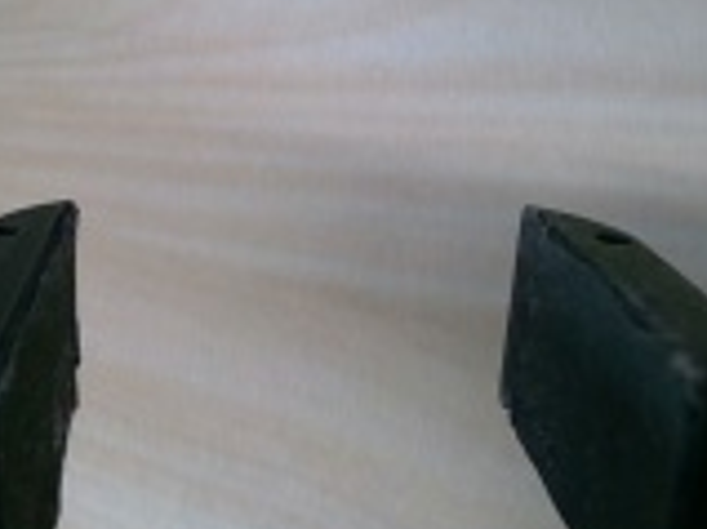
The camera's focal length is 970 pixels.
Which is at less depth: the surface at column 86, row 522 or the surface at column 589, row 335?
=> surface at column 589, row 335
Is the surface at column 148, row 348 more in the foreground than the surface at column 455, row 397? Write 1 for yes and 0 for no.
=> 0
The surface at column 700, row 326 is how far from the camera? I need it in m. Number only.
=> 0.080
Camera-to-surface at column 202, row 33 range? I need it in m. Number only.
=> 0.177
Range to the surface at column 397, row 95? I need it in m. Number only.
=> 0.158
